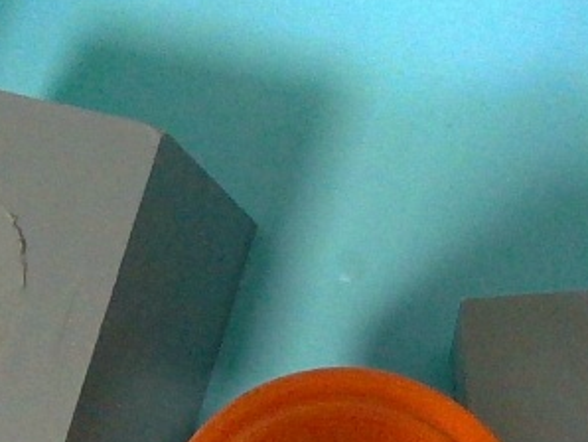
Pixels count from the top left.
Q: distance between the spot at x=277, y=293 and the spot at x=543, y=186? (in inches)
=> 3.1 in
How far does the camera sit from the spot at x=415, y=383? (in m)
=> 0.091 m
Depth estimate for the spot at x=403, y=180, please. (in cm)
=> 23.0 cm
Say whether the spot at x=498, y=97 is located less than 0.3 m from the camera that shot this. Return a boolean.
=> true
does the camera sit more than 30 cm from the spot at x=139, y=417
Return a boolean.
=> false
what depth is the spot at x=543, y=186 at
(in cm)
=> 22.2 cm
